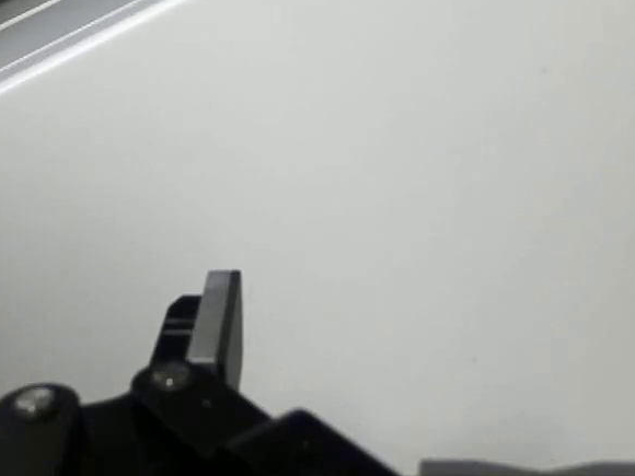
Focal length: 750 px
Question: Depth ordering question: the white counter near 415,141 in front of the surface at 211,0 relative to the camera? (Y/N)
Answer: N.

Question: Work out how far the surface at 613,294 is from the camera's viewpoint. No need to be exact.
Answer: 45 centimeters.

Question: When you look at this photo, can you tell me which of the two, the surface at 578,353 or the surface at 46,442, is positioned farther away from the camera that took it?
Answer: The surface at 578,353.

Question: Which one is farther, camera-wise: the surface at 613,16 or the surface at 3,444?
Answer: The surface at 613,16.

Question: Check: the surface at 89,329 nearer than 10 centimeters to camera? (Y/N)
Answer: N.

